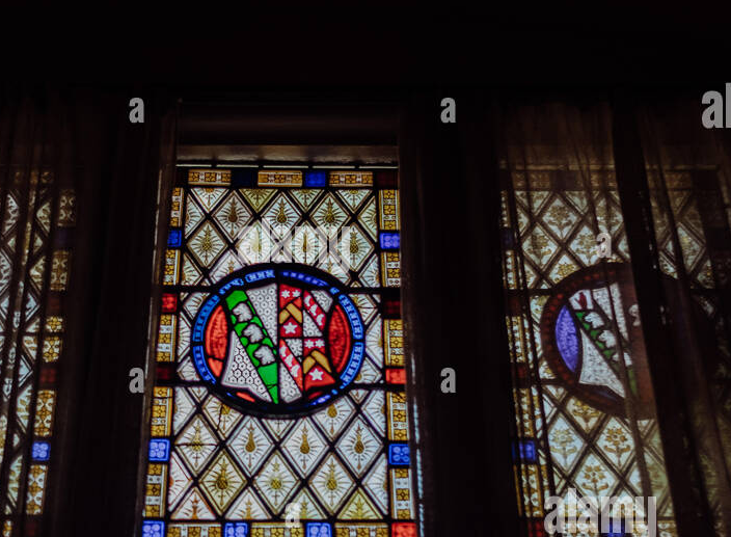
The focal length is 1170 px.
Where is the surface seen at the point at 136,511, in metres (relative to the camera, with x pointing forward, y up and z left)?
(3.20, -0.67, 0.63)

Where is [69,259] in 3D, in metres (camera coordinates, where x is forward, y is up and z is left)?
(3.74, 0.03, 0.96)

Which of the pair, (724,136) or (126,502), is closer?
(126,502)

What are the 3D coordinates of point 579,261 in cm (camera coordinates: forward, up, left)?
(386, 2, -70)

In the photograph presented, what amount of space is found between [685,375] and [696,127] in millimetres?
1102

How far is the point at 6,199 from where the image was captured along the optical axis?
3.80 m

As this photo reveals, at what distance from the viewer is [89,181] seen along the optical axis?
394cm

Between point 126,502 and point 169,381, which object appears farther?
point 169,381

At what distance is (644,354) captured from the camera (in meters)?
3.60

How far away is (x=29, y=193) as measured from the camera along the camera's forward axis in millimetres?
3840

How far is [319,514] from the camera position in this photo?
364cm

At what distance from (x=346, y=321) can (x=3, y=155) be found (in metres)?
1.31

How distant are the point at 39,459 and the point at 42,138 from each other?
1250 mm

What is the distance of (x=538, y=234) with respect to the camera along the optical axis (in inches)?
153

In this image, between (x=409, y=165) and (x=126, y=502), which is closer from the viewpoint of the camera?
(x=126, y=502)

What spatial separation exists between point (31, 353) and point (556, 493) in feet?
5.21

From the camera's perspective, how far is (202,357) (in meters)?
3.94

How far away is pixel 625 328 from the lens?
145 inches

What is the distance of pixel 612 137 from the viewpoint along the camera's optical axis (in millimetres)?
4158

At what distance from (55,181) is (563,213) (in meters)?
1.71

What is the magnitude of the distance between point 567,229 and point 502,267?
31 cm
